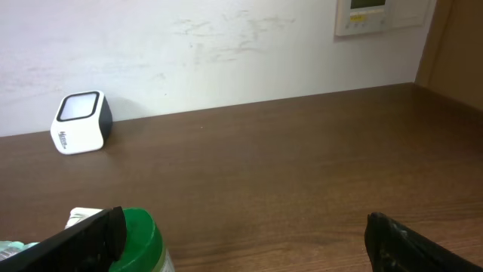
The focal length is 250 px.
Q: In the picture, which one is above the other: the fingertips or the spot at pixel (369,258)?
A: The fingertips
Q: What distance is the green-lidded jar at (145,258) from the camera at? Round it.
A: Around 0.19 m
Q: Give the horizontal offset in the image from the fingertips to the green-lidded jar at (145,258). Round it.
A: 0.07 m to the left
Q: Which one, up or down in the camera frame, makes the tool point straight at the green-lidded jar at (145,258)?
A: Down
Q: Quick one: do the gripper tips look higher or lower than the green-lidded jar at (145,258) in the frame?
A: Higher
